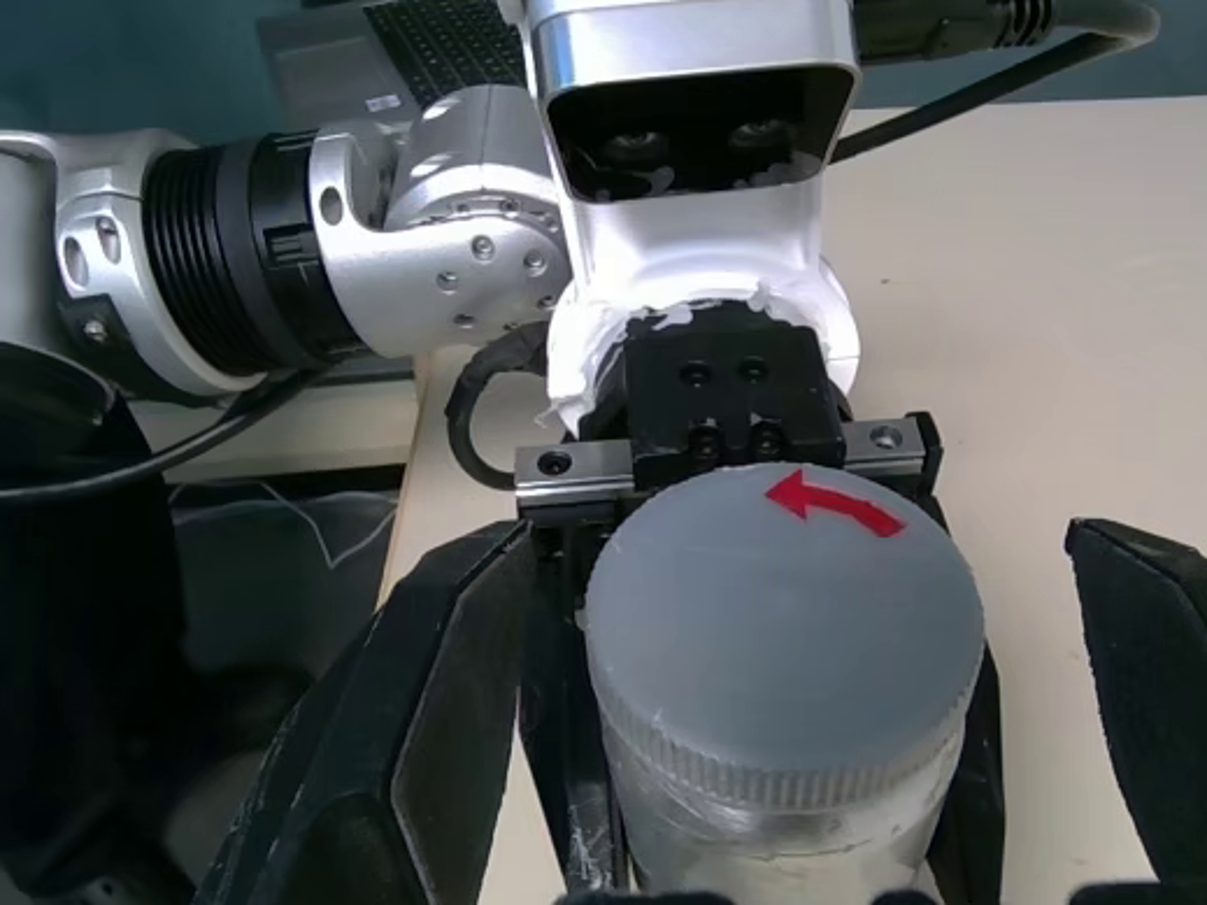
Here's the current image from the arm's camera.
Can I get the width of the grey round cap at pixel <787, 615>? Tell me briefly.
51 millimetres, roughly.
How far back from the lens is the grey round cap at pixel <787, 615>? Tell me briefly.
120 millimetres from the camera.
